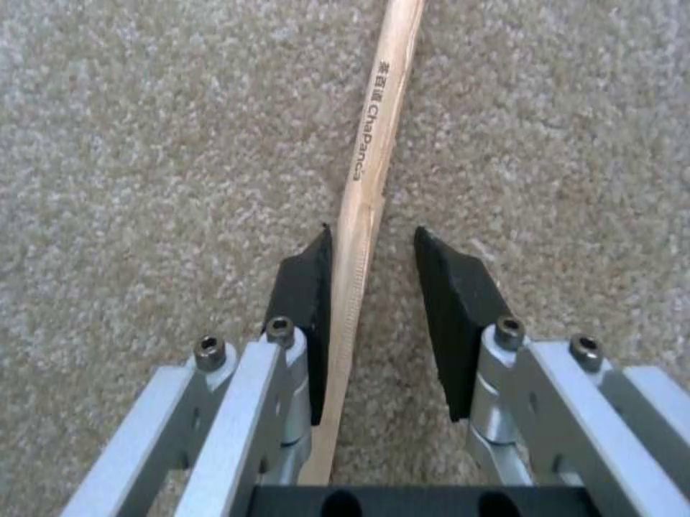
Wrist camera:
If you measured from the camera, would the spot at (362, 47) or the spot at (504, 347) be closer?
The spot at (504, 347)

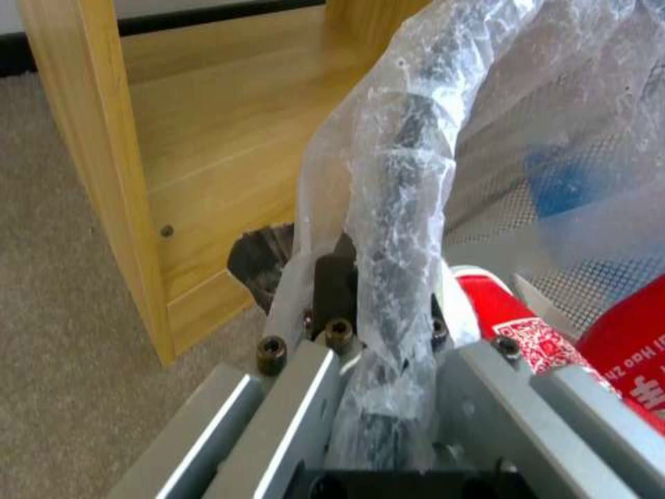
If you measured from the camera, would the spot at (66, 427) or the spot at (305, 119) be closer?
The spot at (66, 427)

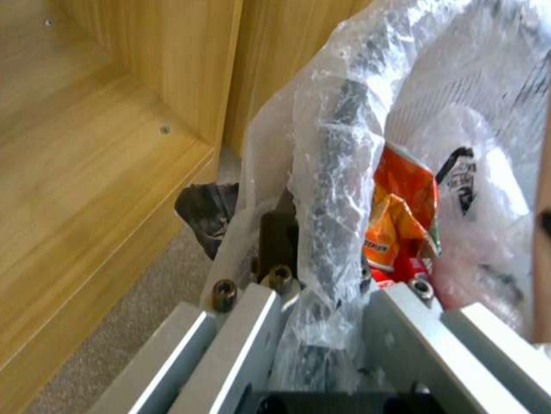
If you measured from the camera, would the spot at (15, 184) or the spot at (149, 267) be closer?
The spot at (15, 184)

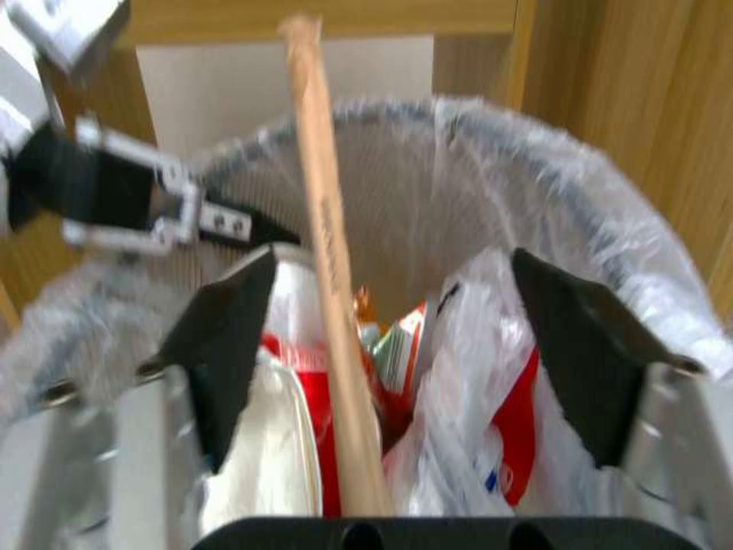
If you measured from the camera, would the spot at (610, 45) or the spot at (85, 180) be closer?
The spot at (85, 180)

